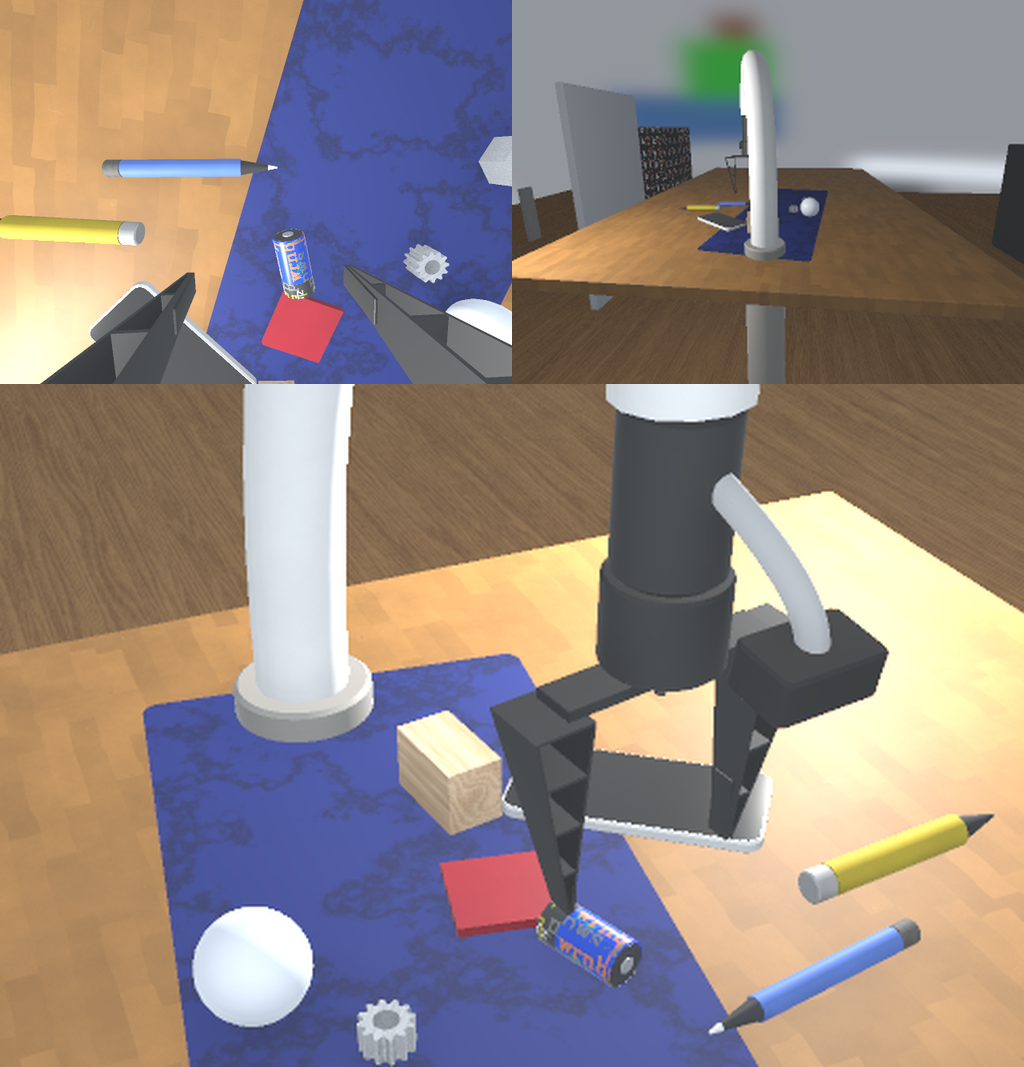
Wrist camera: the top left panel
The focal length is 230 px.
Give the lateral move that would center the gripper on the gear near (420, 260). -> Best guess: 12.9 centimetres to the right.
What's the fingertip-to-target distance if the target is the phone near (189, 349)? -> 13.0 centimetres, roughly.
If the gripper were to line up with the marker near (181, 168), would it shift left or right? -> My answer: left.
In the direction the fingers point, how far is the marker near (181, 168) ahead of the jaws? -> 4.2 centimetres from the fingertips.
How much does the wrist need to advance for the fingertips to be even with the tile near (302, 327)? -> Looks like 5.5 centimetres.
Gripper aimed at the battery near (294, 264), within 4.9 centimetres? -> yes
